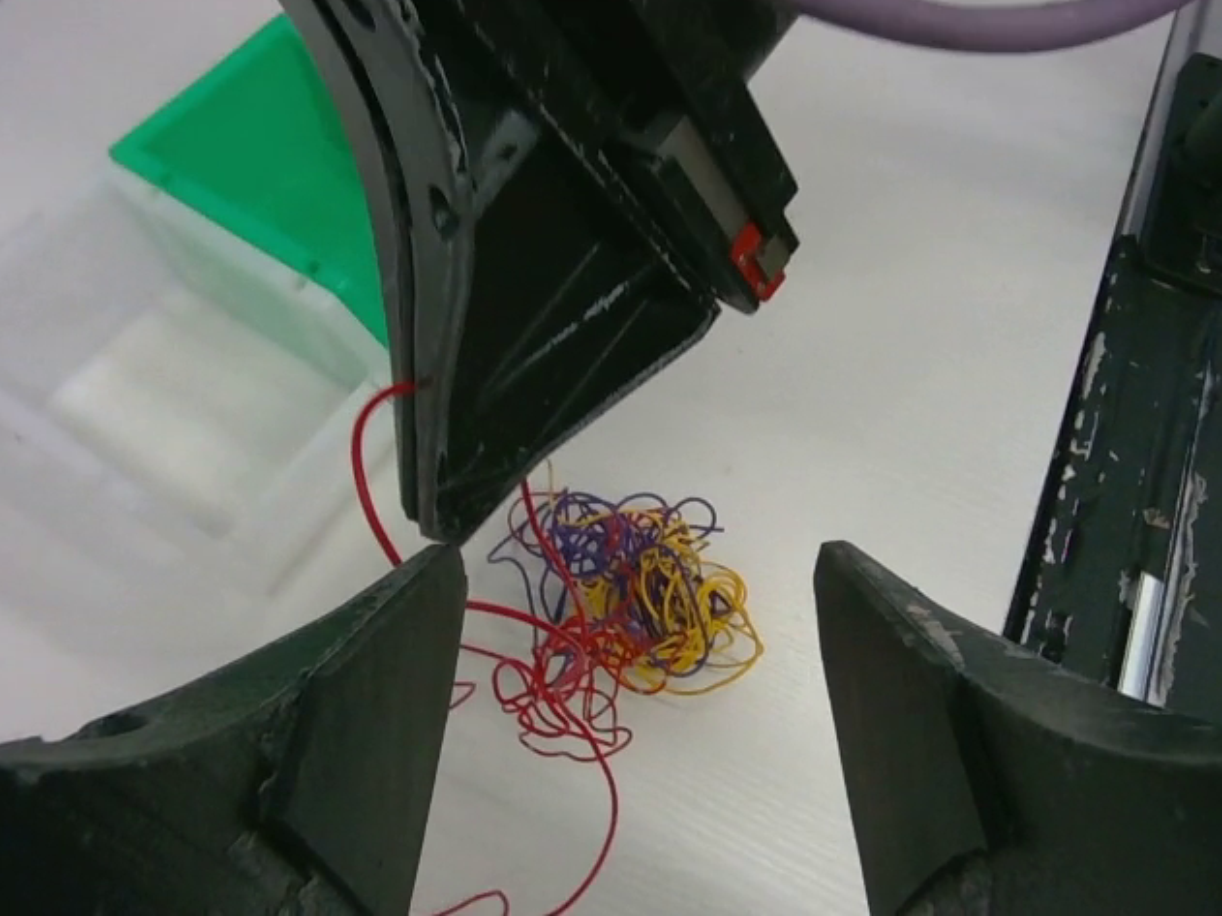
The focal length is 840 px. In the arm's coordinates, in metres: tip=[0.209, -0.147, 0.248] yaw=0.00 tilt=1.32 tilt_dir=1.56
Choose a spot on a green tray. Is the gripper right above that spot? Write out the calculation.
Green tray: pixel (244, 150)
Where the gripper would land: (635, 728)
Error right in the image ≈ -0.203 m
Error up in the image ≈ 0.284 m
Image right, in the arm's axes = (cos(yaw), sin(yaw)) = (cos(0.00), sin(0.00)) = (1.000, 0.000)
Image up, in the arm's axes = (-sin(yaw), cos(yaw)) = (0.000, 1.000)
Move = error right × image right + error up × image up = -0.203 × (1.000, 0.000) + 0.284 × (0.000, 1.000) = (-0.203, 0.284) m
Target = tip + move = (0.209, -0.147) + (-0.203, 0.284) = (0.006, 0.137) m
Length of the move = √((-0.203)² + 0.284²) = 0.349 m
Lined up (within 0.02 m)? 0.349 ≥ 0.02, so no
